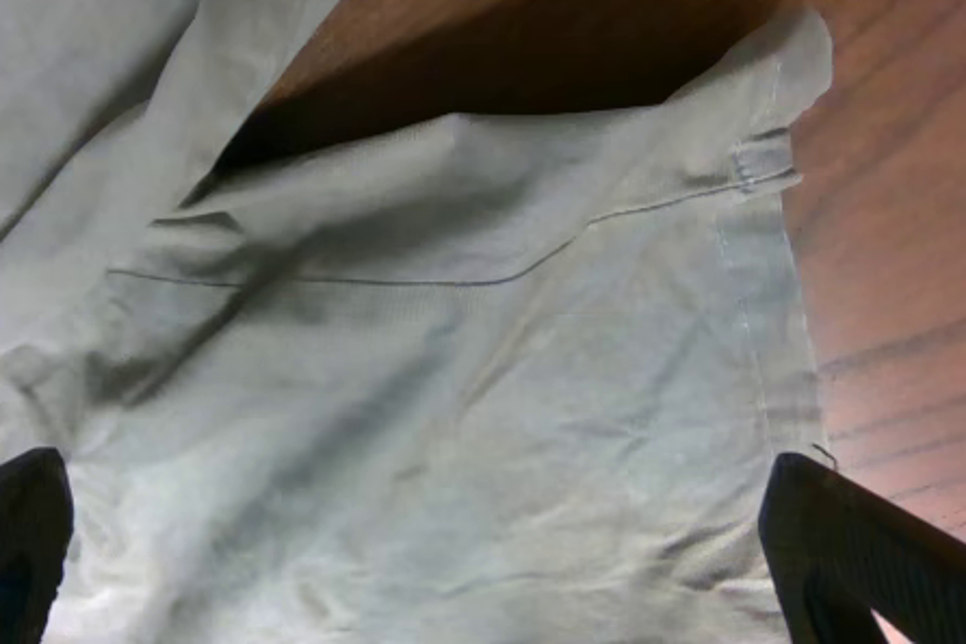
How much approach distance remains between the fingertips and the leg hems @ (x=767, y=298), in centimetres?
10.3 centimetres
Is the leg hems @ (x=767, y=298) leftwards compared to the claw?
no
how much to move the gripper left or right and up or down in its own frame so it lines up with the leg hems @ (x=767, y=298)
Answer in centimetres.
9.9 centimetres right, 2.3 centimetres down
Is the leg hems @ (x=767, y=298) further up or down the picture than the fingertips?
up
